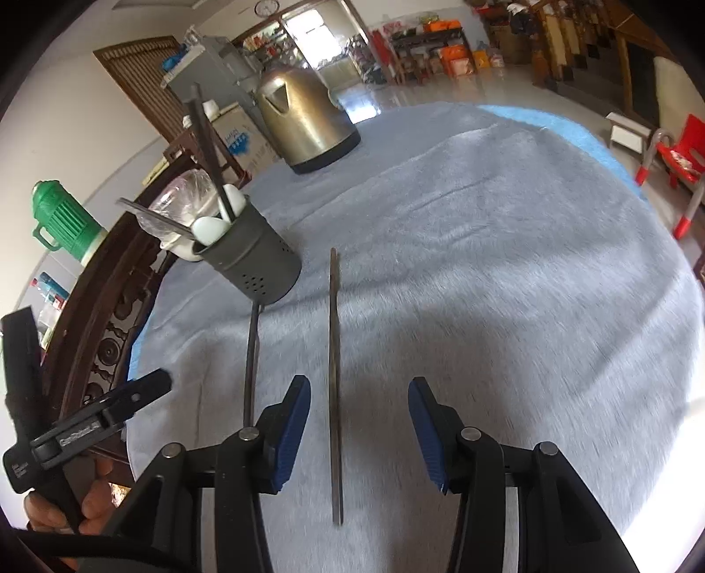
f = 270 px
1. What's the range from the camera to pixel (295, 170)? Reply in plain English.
Looks like 452 mm.
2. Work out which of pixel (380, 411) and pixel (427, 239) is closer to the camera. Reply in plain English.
Pixel (380, 411) is closest.
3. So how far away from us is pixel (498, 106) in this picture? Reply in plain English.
The camera is 317 mm from pixel (498, 106).
